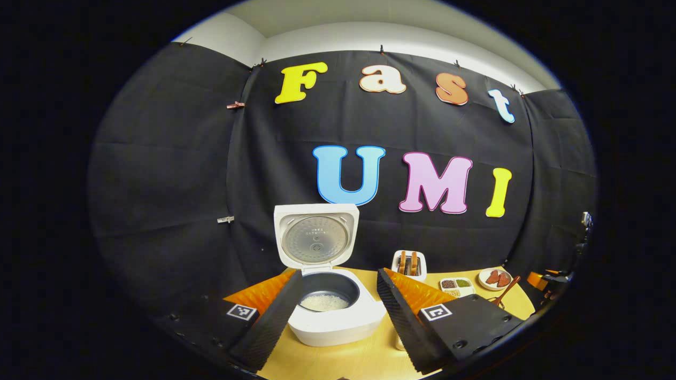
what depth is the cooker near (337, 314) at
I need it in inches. approx. 10.4 inches
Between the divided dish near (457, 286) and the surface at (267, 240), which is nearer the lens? the divided dish near (457, 286)
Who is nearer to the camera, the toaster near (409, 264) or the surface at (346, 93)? the toaster near (409, 264)
